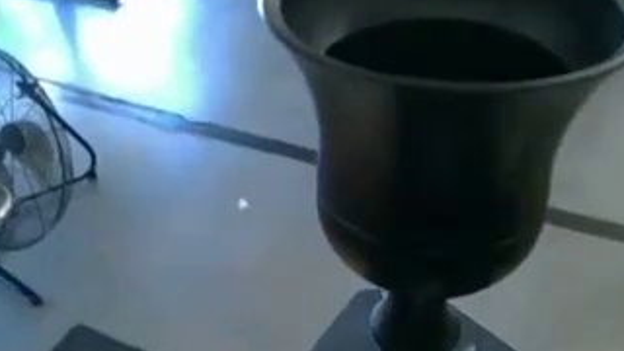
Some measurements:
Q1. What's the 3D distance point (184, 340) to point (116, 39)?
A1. Approx. 1.67 metres

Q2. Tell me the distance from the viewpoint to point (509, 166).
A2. Approx. 0.07 metres

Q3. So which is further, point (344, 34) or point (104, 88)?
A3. Point (104, 88)

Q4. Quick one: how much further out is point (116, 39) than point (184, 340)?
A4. Approx. 1.24 metres

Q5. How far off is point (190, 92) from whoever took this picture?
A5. Approx. 2.43 metres

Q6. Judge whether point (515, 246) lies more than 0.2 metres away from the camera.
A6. No

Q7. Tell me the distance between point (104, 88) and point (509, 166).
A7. Approx. 2.59 metres

